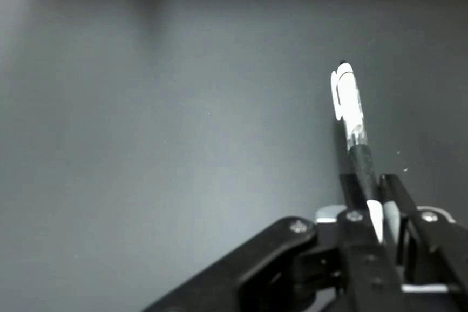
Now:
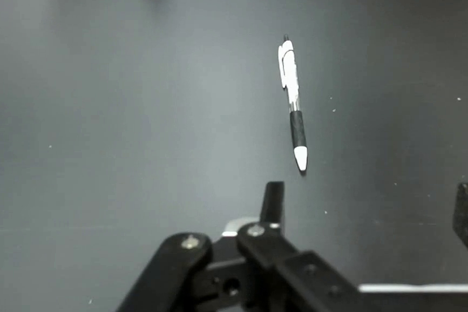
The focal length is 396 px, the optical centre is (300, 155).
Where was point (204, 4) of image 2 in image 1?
[215, 40]
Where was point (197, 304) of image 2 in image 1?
on the gripper
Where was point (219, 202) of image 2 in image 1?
out of view
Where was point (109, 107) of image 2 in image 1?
[80, 179]
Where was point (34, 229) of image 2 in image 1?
out of view
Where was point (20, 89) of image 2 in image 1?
out of view
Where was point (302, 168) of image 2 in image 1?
hidden
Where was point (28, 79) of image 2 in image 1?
out of view
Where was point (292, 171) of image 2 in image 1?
hidden
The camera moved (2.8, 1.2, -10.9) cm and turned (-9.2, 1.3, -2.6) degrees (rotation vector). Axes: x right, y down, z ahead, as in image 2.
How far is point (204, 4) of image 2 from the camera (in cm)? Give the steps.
Match in image 1: (215, 40)
Lens distortion: small
Corrected for the turn = (215, 40) rotated by (9.2, -1.3, 2.6) degrees = (207, -38)
Shift in y = -38 - 4 = -42 px
Pixels from centre = -38 - 155 = -193 px
Depth = (focal length · move down - pixels from centre · move ahead) / shift = (396 · 1.2 - (-193) · (-10.9)) / (-42) = (475.2 - 2103.7) / (-42) = -1628.5 / (-42) = 38.8 cm
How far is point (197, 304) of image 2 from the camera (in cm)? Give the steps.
Match in image 1: it moves with the camera, so can't triangulate
Depth by eye ≈ 10.9 cm
